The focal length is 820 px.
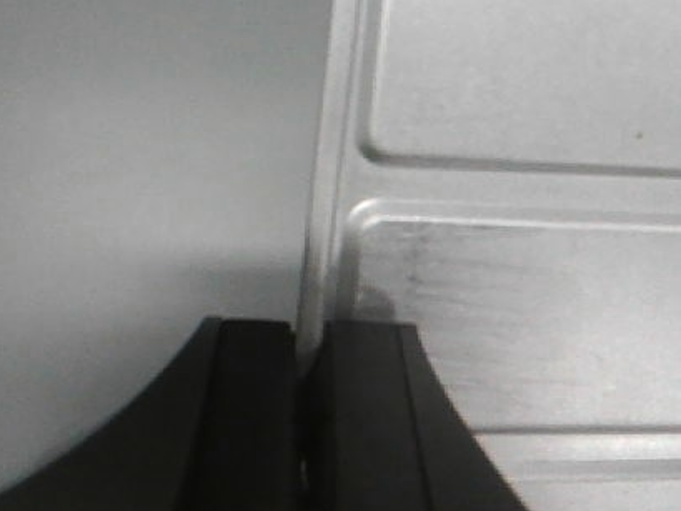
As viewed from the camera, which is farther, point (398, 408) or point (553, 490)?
point (553, 490)

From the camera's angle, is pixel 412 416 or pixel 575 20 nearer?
pixel 412 416

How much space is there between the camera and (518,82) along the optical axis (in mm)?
131

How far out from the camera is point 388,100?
0.425 feet

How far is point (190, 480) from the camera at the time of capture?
79 millimetres

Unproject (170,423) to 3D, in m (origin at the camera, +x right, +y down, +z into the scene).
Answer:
(-0.018, 0.018, 0.088)

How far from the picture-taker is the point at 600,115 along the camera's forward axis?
0.447ft

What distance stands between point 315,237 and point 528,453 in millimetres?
58

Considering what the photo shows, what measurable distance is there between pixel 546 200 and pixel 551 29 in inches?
1.10

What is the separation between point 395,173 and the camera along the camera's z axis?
0.432 feet

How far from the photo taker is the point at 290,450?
8.9cm

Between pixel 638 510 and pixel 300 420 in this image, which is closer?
pixel 300 420

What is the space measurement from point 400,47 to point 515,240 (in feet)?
0.124

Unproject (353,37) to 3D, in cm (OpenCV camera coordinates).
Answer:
(0.2, -3.3, 12.4)

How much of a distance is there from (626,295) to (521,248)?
0.069 feet

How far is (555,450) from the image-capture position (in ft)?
0.498

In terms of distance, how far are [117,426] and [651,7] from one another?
104 millimetres

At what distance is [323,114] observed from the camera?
4.97 inches

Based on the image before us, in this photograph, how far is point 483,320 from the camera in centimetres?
14.2

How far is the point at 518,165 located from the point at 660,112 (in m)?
0.025

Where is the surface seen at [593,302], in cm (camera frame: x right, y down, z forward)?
(4.3, 0.8, 14.5)
